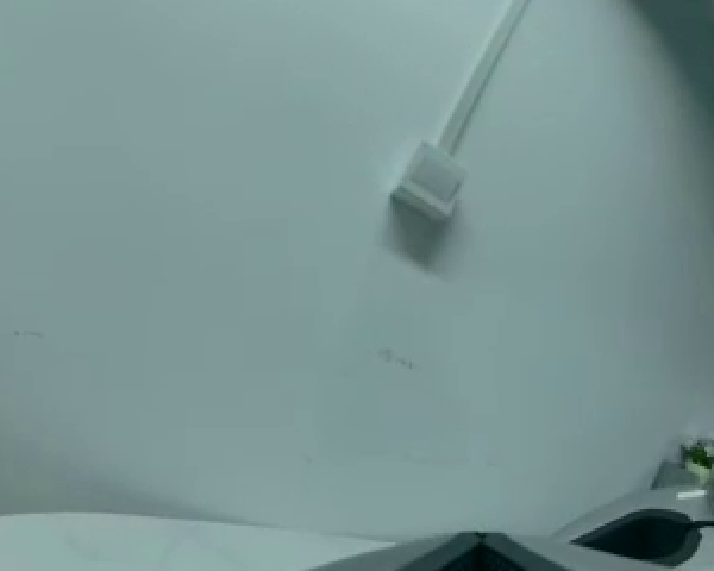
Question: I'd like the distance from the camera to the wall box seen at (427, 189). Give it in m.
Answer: About 0.489 m.

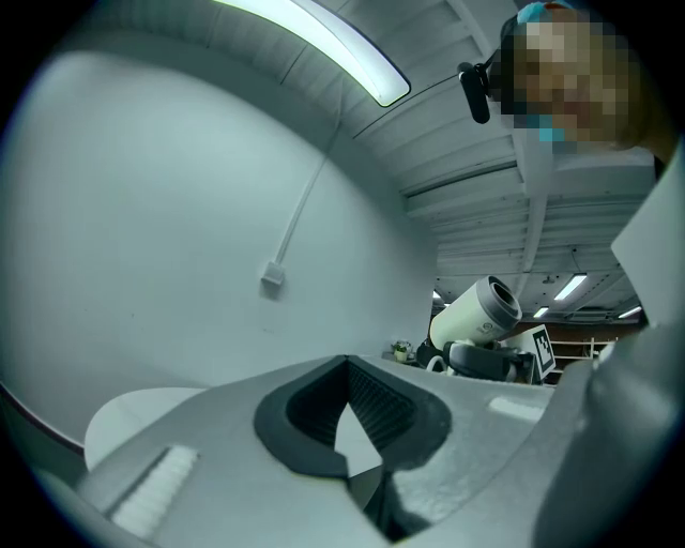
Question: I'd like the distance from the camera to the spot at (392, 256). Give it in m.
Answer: About 1.264 m.

